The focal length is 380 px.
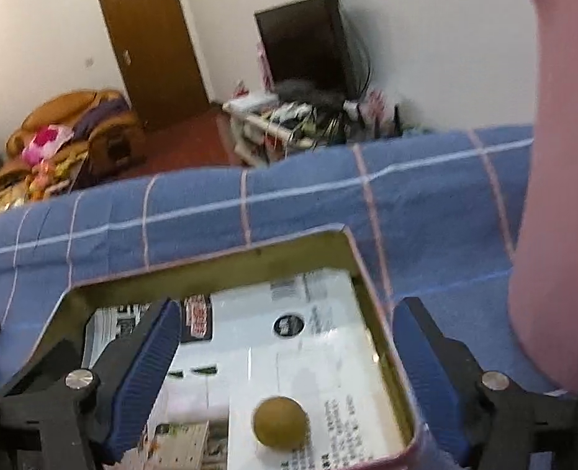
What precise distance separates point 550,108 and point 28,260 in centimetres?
43.3

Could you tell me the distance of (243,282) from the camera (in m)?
0.252

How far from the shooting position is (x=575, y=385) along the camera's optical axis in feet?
0.445

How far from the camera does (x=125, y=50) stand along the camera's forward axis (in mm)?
3593

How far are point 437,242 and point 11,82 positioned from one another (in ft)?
14.970

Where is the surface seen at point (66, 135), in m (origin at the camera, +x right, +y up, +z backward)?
(-2.037, 0.878, -2.982)

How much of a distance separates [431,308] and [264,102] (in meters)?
1.964

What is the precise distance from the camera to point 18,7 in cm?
282.0

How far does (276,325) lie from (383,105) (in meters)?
1.284

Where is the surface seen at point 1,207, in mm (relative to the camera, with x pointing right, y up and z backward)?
(-1634, 118, -1720)

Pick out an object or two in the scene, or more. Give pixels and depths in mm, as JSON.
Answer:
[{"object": "tin", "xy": [221, 260], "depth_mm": 239}, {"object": "round fruit", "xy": [280, 421], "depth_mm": 155}]

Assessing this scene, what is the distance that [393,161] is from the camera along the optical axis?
0.262m

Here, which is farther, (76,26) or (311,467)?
(76,26)

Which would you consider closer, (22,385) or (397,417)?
(22,385)

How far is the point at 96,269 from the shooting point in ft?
0.989

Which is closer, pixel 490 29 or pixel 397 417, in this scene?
pixel 397 417

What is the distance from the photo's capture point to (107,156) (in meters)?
3.001

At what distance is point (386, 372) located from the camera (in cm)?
18.5
